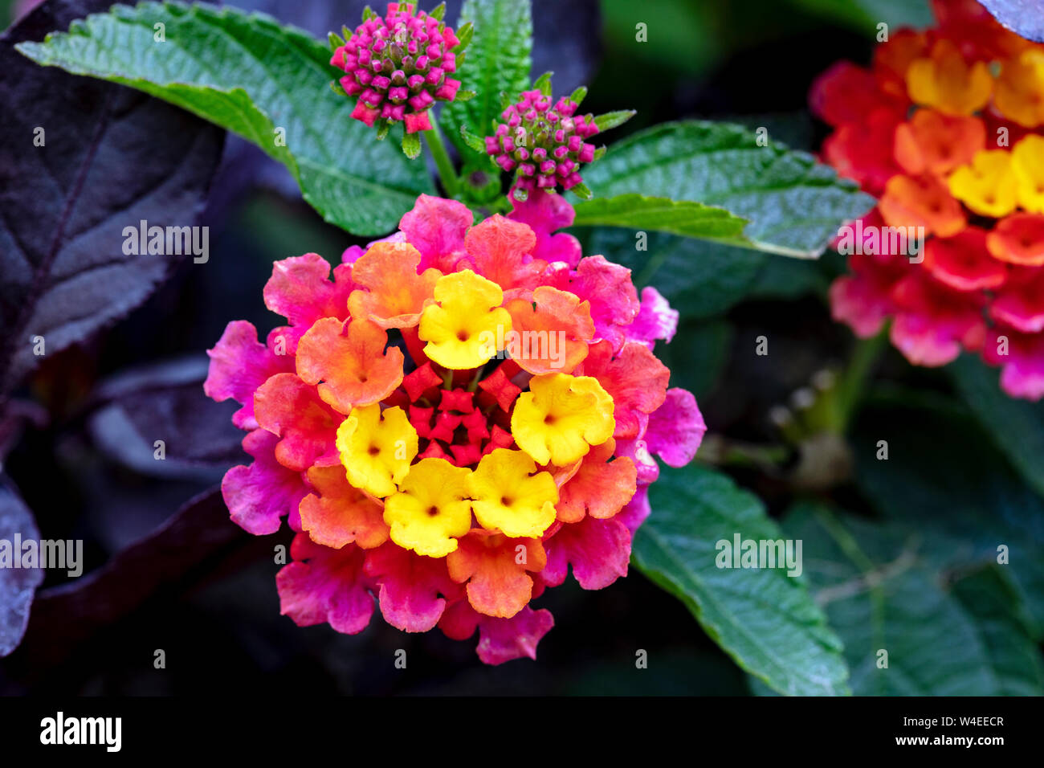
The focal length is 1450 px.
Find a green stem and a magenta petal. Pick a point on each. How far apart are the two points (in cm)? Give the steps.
Green stem: at (857, 377), depth: about 17.5 cm
Magenta petal: at (241, 369), depth: about 12.1 cm
Difference across the image: about 6.4 cm
Depth difference = 17.5 - 12.1 = 5.4 cm
Total distance = sqrt(difference across the image^2 + depth difference^2) = sqrt(6.4^2 + 5.4^2) = 8.4 cm
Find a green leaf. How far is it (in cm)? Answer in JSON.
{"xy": [735, 183], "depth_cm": 14.0}
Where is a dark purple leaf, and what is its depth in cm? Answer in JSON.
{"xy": [131, 579], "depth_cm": 14.0}
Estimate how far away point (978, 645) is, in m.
0.159
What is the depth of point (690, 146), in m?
0.142
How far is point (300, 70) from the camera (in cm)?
13.9
